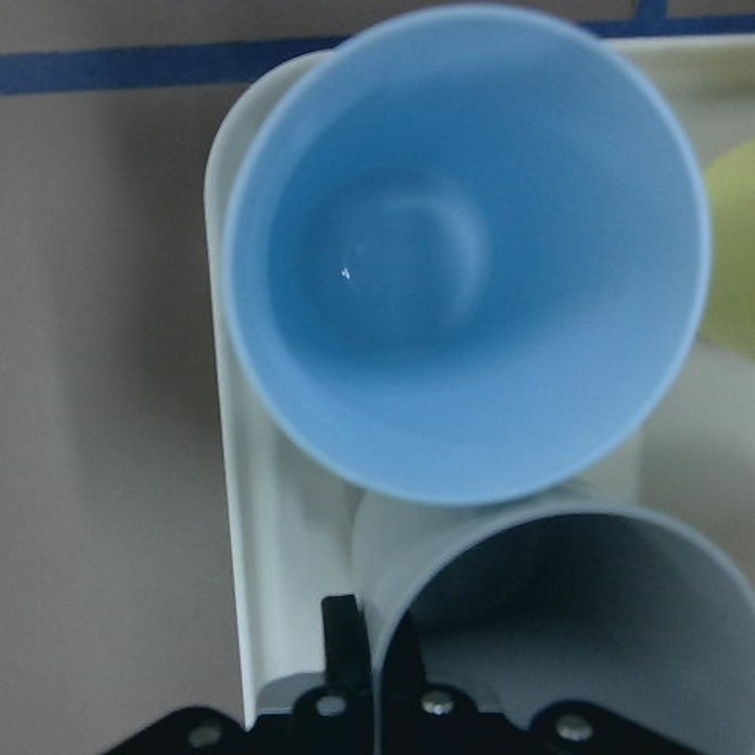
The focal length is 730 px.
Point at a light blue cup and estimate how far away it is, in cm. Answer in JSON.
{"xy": [467, 244], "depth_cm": 19.0}
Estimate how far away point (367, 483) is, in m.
0.12
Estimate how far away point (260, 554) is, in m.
0.21
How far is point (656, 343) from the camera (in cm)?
12.1
